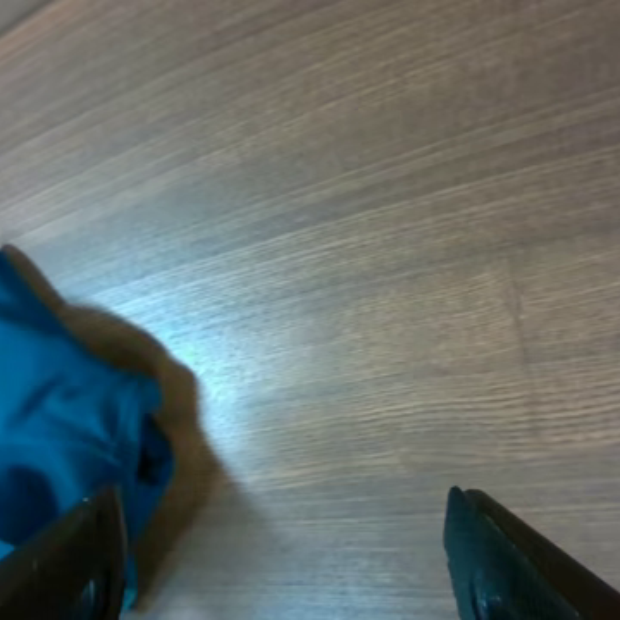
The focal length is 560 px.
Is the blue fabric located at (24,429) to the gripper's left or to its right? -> left
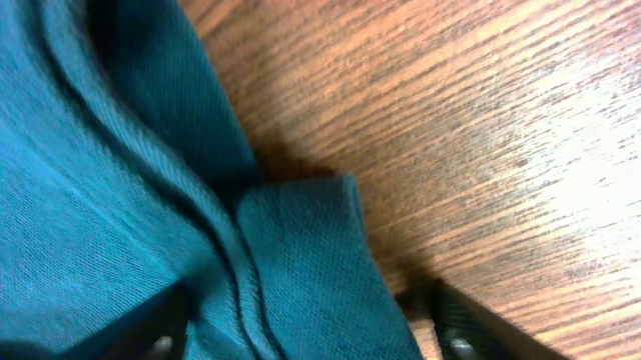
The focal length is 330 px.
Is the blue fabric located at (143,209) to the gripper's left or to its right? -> left
